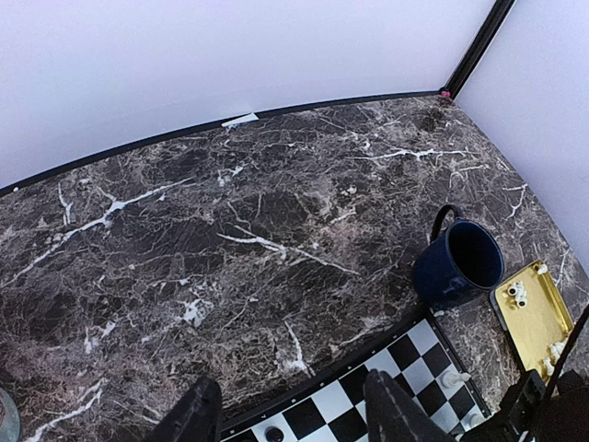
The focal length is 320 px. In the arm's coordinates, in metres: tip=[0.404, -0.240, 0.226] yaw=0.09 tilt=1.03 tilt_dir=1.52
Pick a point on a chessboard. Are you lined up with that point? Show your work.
Chessboard: pixel (324, 410)
Going straight down, the gripper lands at: (244, 403)
Offset right in the image ≈ 0.074 m
Offset up in the image ≈ -0.007 m
Image right, in the arm's axes = (cos(yaw), sin(yaw)) = (cos(0.09), sin(0.09)) = (0.996, 0.090)
Image up, in the arm's axes = (-sin(yaw), cos(yaw)) = (-0.090, 0.996)
Move = offset right × image right + offset up × image up = 0.074 × (0.996, 0.090) + (-0.007) × (-0.090, 0.996) = (0.074, 0.000) m
Goal = tip + move = (0.404, -0.240) + (0.074, 0.000) = (0.478, -0.240) m
Length of the move = √(0.074² + 0.000²) = 0.074 m
Lined up (within 0.02 m)? 0.074 ≥ 0.02, so no
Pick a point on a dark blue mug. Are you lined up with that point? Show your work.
Dark blue mug: pixel (438, 278)
Going straight down, the gripper lands at: (244, 403)
Offset right in the image ≈ 0.202 m
Offset up in the image ≈ 0.119 m
Image right, in the arm's axes = (cos(yaw), sin(yaw)) = (cos(0.09), sin(0.09)) = (0.996, 0.090)
Image up, in the arm's axes = (-sin(yaw), cos(yaw)) = (-0.090, 0.996)
Move = offset right × image right + offset up × image up = 0.202 × (0.996, 0.090) + 0.119 × (-0.090, 0.996) = (0.190, 0.137) m
Goal = tip + move = (0.404, -0.240) + (0.190, 0.137) = (0.594, -0.103) m
Length of the move = √(0.190² + 0.137²) = 0.234 m
Lined up (within 0.02 m)? 0.234 ≥ 0.02, so no
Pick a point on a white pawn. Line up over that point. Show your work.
White pawn: pixel (451, 379)
Going straight down, the gripper lands at: (244, 403)
Offset right in the image ≈ 0.223 m
Offset up in the image ≈ 0.009 m
Image right, in the arm's axes = (cos(yaw), sin(yaw)) = (cos(0.09), sin(0.09)) = (0.996, 0.090)
Image up, in the arm's axes = (-sin(yaw), cos(yaw)) = (-0.090, 0.996)
Move = offset right × image right + offset up × image up = 0.223 × (0.996, 0.090) + 0.009 × (-0.090, 0.996) = (0.221, 0.029) m
Goal = tip + move = (0.404, -0.240) + (0.221, 0.029) = (0.625, -0.211) m
Length of the move = √(0.221² + 0.029²) = 0.223 m
Lined up before the move (within 0.02 m)? 0.223 ≥ 0.02, so no
